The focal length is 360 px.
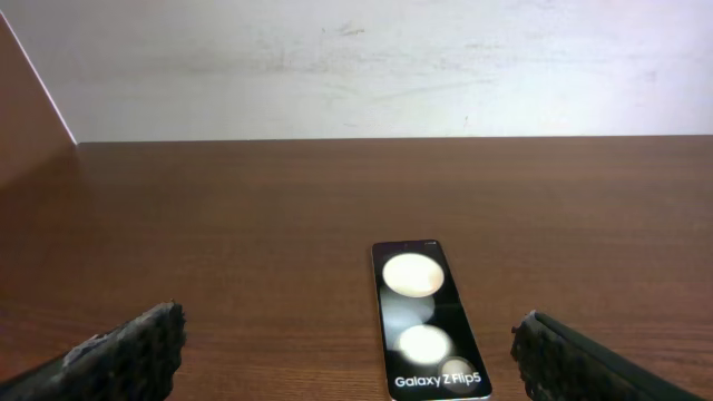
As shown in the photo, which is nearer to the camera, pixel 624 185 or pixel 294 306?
pixel 294 306

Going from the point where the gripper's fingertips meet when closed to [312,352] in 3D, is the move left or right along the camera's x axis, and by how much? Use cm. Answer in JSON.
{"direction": "left", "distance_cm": 3.4}

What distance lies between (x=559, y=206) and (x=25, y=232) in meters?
0.639

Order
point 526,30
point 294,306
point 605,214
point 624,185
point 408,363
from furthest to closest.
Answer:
point 526,30, point 624,185, point 605,214, point 294,306, point 408,363

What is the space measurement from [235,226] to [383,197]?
0.183 metres

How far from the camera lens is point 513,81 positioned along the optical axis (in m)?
0.559

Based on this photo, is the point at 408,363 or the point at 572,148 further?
the point at 572,148

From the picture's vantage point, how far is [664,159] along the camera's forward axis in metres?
0.518

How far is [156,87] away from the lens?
0.598 meters

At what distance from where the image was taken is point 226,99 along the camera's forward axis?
1.976ft

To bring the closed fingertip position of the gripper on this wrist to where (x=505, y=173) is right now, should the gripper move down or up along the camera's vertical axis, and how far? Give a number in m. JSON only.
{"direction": "up", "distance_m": 0.073}

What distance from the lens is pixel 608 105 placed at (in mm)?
568

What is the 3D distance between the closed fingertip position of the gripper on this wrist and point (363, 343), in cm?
20.4

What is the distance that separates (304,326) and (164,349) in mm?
223

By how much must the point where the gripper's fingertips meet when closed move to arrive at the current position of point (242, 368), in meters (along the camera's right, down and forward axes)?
(-0.085, 0.091, 0.174)

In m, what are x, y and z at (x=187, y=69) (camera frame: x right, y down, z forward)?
(-0.273, -0.212, 0.579)

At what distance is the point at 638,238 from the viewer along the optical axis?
1.229 feet

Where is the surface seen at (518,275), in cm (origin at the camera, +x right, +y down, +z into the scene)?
(15.1, 7.0, 33.9)

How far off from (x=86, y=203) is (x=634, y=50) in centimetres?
80.1

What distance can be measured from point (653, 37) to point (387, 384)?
60.2 centimetres

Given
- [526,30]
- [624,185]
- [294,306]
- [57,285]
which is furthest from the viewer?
[526,30]

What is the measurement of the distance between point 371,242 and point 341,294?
79 millimetres

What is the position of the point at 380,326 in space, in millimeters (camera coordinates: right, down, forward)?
(19, 103, 296)

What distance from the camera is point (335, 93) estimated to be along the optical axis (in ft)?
1.922

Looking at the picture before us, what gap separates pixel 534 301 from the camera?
0.312m

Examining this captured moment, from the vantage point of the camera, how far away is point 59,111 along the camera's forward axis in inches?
24.89

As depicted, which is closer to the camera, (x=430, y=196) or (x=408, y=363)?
(x=408, y=363)
